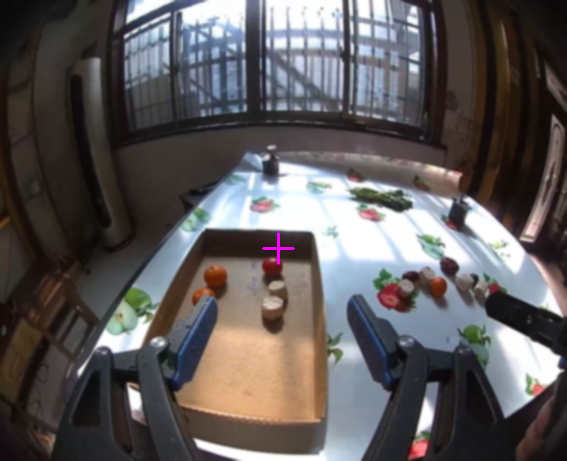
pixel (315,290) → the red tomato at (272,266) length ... 0.07 metres
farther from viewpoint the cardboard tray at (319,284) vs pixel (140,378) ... The cardboard tray at (319,284)
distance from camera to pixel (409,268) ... 0.35 metres
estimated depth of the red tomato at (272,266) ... 0.33 metres
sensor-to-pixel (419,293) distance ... 0.30 metres
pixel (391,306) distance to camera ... 0.29 metres
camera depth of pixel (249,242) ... 0.39 metres
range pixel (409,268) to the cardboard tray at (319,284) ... 0.19 metres
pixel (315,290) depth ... 0.30 metres
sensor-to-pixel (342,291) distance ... 0.32 metres
